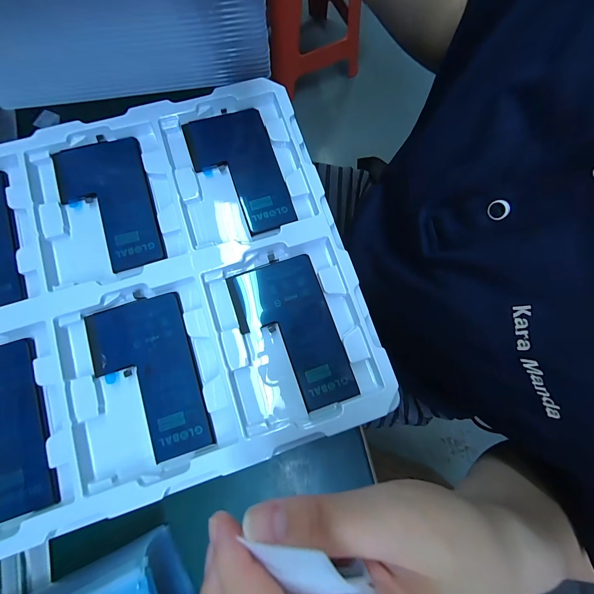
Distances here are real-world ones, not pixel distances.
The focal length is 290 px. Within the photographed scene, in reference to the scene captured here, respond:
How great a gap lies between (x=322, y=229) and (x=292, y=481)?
23.8 cm

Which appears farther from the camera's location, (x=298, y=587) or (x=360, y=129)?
(x=360, y=129)

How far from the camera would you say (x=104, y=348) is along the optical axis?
0.665 feet

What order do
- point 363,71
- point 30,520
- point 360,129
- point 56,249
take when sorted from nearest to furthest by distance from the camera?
point 30,520 → point 56,249 → point 363,71 → point 360,129

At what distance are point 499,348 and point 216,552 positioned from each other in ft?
0.624

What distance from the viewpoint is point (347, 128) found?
1.273 m

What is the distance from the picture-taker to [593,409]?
15.5 cm

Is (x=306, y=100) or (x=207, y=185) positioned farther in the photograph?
(x=306, y=100)

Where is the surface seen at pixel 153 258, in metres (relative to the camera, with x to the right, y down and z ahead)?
(-0.107, -0.029, 0.217)

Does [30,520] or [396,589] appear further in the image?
[30,520]

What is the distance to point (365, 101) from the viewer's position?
48.21 inches

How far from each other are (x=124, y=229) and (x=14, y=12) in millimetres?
236

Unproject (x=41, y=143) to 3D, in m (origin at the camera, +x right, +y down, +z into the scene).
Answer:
(-0.198, -0.119, 0.226)

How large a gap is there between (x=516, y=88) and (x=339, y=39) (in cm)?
117.0

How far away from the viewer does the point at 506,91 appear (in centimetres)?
17.4

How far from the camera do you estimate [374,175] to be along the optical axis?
0.435m

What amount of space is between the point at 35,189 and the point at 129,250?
0.292 feet

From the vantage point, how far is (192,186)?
0.229 meters

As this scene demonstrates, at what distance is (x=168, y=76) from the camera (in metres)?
0.340

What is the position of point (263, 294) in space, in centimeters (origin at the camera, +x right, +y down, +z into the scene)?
(-2.5, -0.2, 21.5)

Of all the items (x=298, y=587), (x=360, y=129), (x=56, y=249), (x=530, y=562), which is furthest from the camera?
(x=360, y=129)

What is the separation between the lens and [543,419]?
17.9 centimetres

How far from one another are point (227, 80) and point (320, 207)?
259 millimetres
